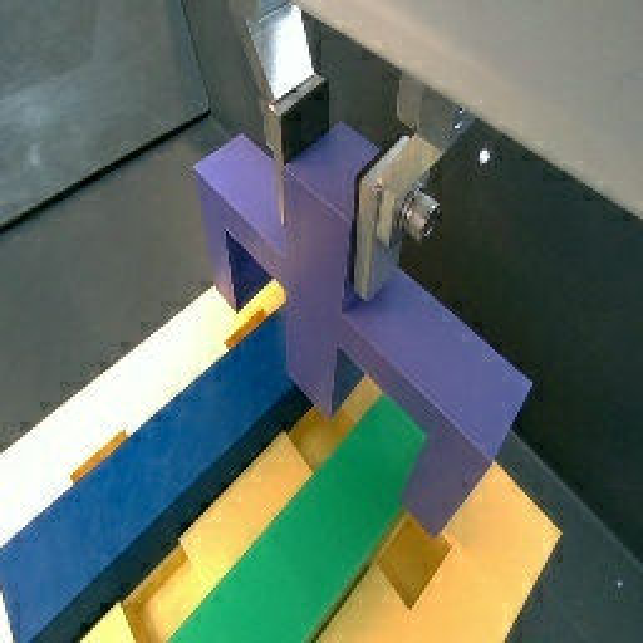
1. Which object has the greater depth, pixel (31, 254) or pixel (340, 357)?
pixel (31, 254)
2. How much is the distance from pixel (568, 229) to pixel (36, 445)? No need to be exact.
0.32 metres
3. please estimate depth for pixel (292, 51)
No need to be exact.
0.13 metres
